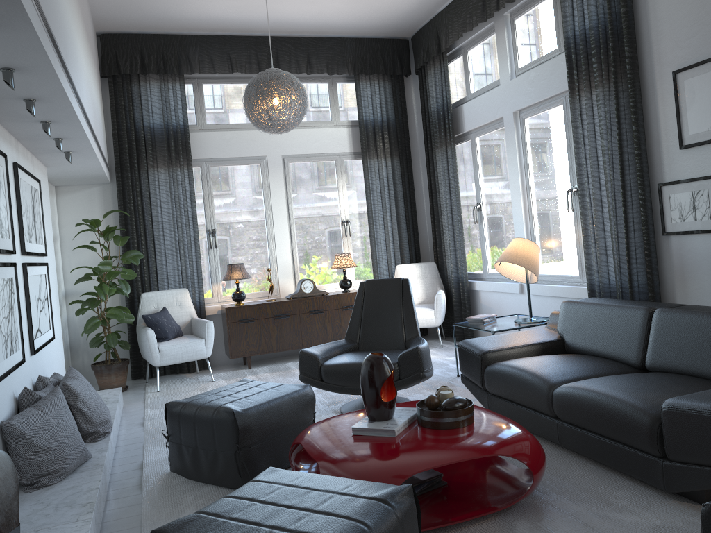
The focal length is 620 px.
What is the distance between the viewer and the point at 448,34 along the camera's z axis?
5.88m

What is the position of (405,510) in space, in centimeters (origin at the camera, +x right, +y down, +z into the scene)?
(14, 75, 172)

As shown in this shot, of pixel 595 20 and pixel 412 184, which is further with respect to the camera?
pixel 412 184

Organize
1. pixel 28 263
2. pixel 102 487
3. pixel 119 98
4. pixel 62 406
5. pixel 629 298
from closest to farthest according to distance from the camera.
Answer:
1. pixel 102 487
2. pixel 62 406
3. pixel 28 263
4. pixel 629 298
5. pixel 119 98

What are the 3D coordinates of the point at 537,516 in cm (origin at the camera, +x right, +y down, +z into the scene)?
(67, 102, 228)

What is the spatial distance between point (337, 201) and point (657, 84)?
3.56 m

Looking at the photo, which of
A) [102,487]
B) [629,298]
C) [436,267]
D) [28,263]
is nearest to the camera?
[102,487]

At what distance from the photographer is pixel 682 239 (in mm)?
3710

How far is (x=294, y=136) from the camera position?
6495mm

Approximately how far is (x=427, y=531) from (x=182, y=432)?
137 centimetres

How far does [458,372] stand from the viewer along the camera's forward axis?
4.69 meters

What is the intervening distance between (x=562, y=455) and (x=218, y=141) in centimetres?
458

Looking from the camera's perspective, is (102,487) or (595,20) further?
(595,20)

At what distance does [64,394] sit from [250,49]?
404cm

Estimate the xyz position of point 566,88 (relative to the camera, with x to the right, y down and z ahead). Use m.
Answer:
(1.57, -1.15, 4.59)

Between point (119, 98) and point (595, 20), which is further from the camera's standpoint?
point (119, 98)

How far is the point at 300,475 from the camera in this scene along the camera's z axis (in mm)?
1973

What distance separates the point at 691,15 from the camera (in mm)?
3516

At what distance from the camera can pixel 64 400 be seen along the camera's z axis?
3.04m

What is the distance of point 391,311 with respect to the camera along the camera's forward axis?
14.1 feet

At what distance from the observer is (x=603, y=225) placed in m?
4.20

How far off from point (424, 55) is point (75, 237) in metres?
3.89

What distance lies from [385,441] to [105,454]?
155 cm
